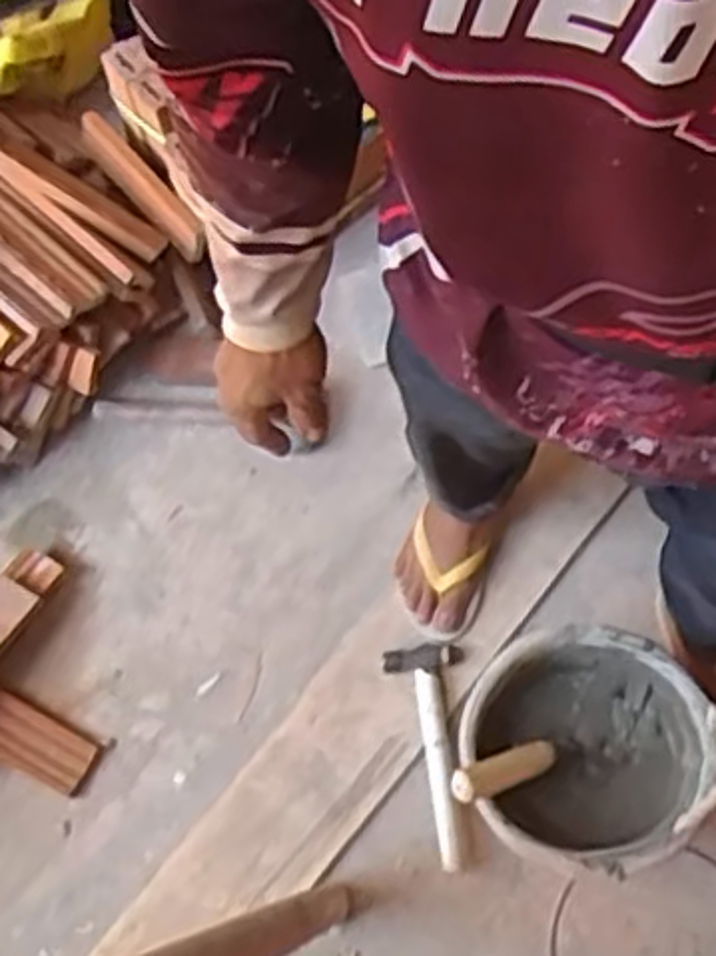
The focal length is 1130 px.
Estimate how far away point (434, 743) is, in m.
1.280
